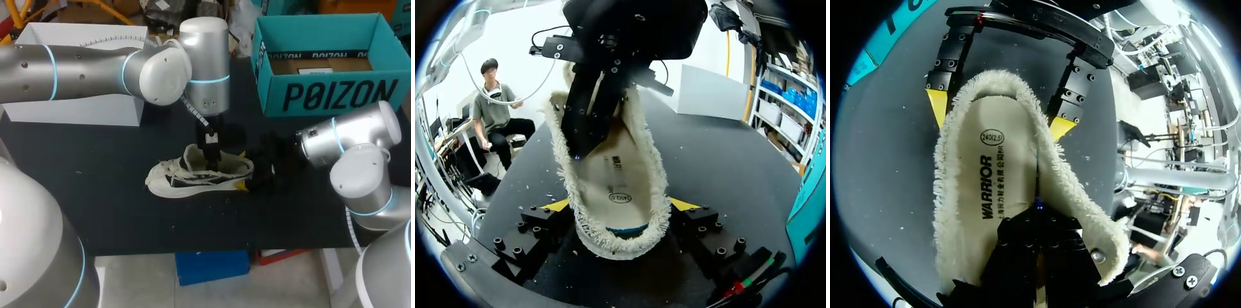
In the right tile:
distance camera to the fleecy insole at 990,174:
8.9 centimetres
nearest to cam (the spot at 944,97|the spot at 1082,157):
The spot at 944,97
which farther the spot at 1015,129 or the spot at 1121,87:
The spot at 1121,87
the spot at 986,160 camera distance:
8.8 centimetres
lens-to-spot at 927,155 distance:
9.2 centimetres
